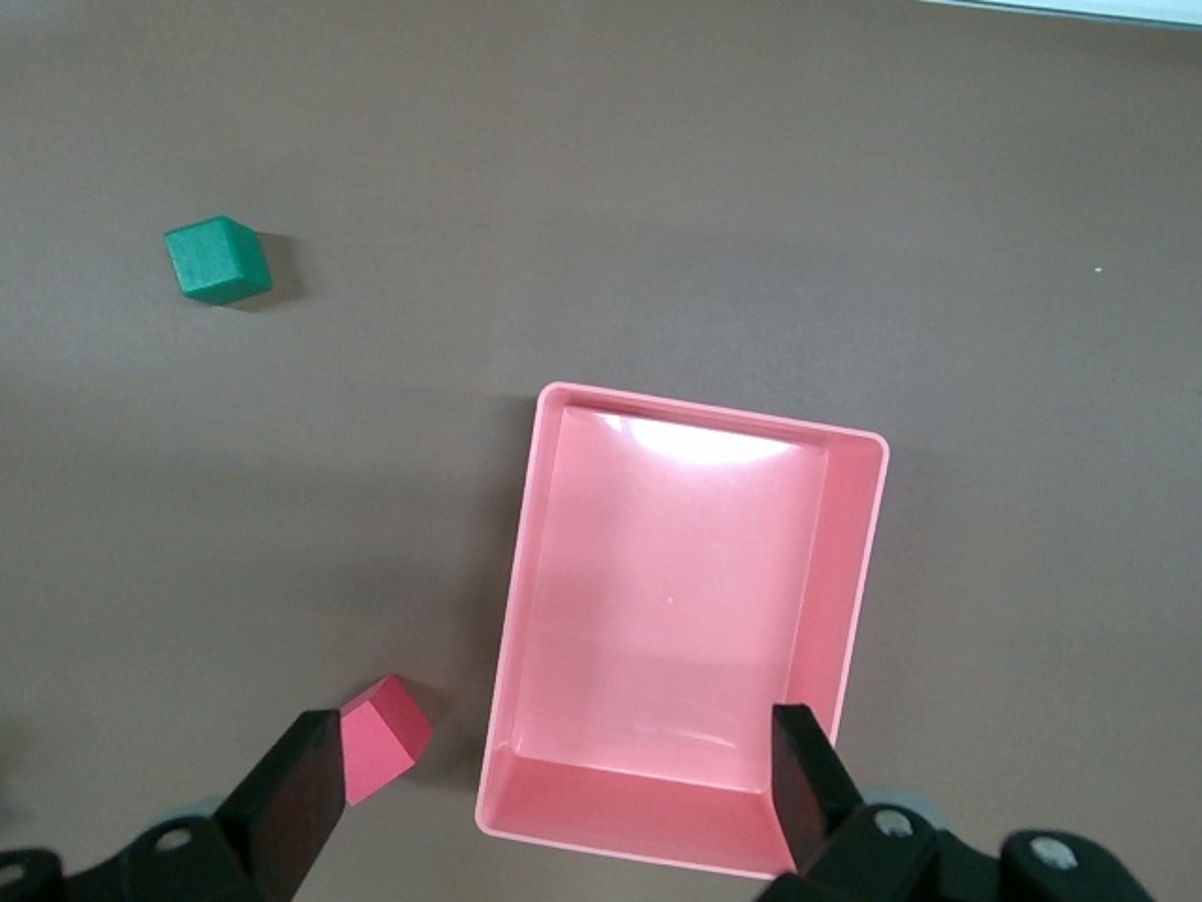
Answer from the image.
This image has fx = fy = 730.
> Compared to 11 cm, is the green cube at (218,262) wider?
no
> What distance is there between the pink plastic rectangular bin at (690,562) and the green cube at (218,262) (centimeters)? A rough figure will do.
43 cm
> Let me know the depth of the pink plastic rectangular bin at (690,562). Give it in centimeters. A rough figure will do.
59 cm
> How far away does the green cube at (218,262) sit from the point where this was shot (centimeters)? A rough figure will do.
54 cm
